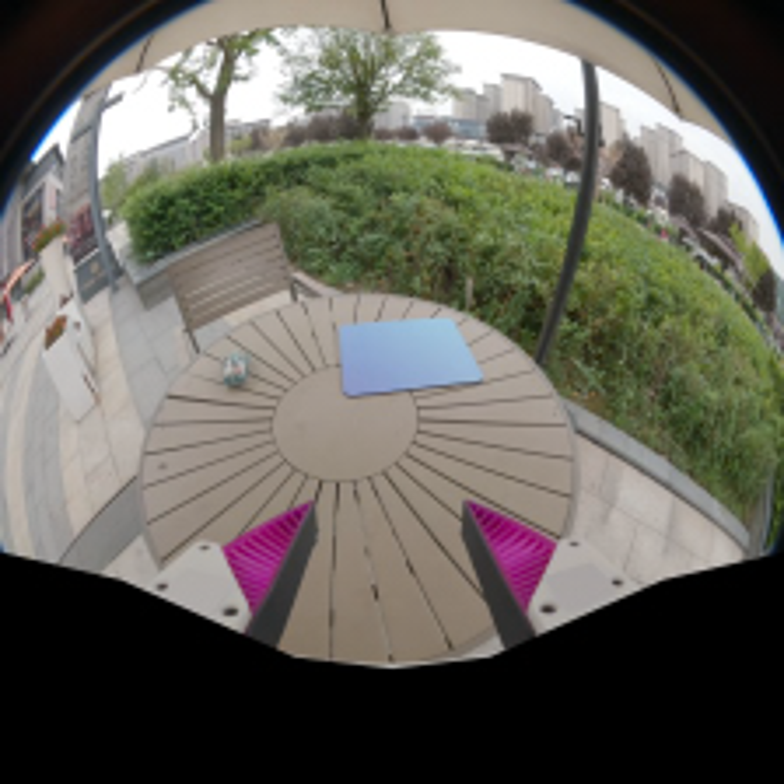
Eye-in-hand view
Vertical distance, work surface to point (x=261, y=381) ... 0.0 cm
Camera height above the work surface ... 39.7 cm
